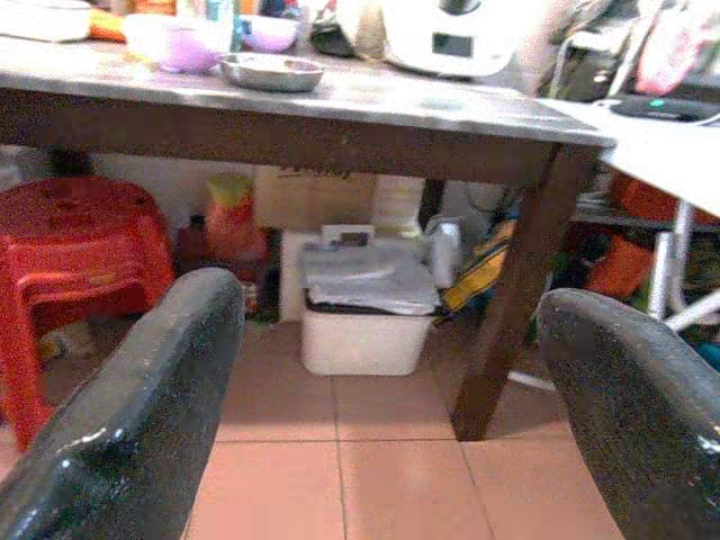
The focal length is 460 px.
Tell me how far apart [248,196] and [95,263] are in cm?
45.9

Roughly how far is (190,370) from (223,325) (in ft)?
0.051

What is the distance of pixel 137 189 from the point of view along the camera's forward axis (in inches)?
35.17

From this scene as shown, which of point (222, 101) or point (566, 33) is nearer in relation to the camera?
point (222, 101)

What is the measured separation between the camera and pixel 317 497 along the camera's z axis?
87.8 cm

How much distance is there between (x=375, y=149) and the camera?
618 millimetres

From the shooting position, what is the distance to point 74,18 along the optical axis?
733 mm

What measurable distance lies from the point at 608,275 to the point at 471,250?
34.0 cm

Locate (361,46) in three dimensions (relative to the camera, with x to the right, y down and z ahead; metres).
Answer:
(-0.004, -0.551, 1.125)

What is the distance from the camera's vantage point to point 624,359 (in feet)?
0.244

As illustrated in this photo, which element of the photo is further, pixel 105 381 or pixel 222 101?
pixel 222 101

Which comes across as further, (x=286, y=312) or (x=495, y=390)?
(x=286, y=312)

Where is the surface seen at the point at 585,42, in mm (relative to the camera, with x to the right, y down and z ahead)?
(485, -498, 993)

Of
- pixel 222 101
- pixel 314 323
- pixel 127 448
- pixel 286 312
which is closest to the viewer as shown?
pixel 127 448

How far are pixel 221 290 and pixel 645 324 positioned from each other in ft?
0.250

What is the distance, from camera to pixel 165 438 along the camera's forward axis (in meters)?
0.064

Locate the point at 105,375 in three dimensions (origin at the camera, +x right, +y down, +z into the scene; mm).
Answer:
(-35, 14, 63)

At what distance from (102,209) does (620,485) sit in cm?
91.9

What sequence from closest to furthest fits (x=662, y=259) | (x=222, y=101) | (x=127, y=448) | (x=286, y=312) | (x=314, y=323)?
1. (x=127, y=448)
2. (x=222, y=101)
3. (x=662, y=259)
4. (x=314, y=323)
5. (x=286, y=312)

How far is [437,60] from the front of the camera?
36.04 inches

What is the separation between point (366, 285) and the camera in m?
1.060

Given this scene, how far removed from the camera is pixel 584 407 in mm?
85

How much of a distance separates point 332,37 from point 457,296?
698 mm
